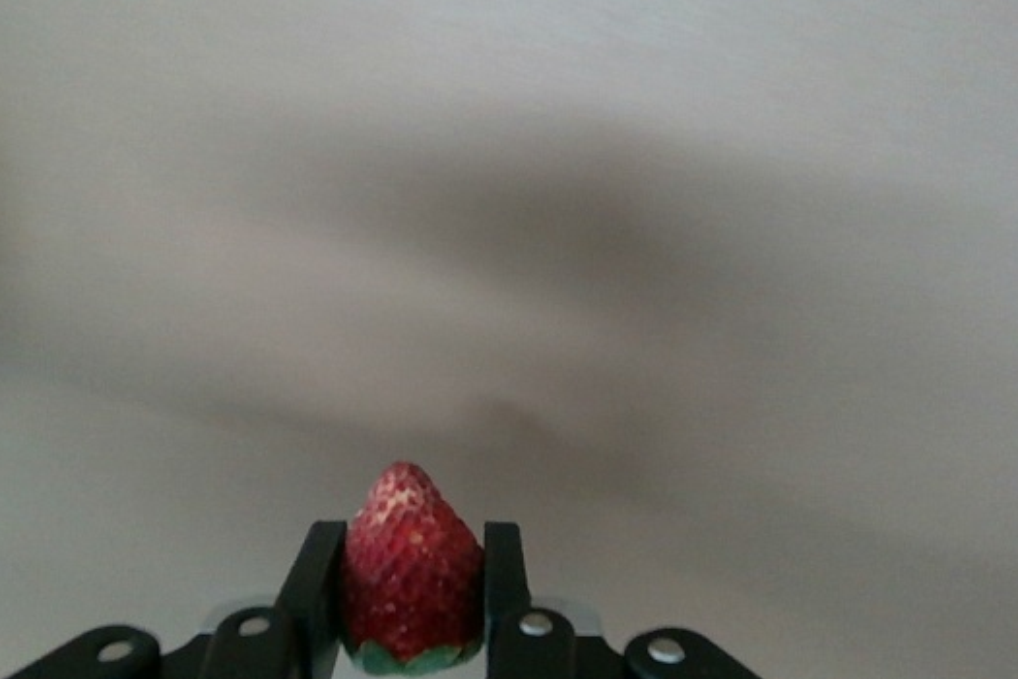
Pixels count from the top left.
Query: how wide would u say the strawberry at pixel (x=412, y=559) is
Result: 2.6 cm
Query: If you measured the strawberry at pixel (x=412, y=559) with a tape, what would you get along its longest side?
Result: 3.8 cm
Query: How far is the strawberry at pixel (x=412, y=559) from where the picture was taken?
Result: 13.6 cm
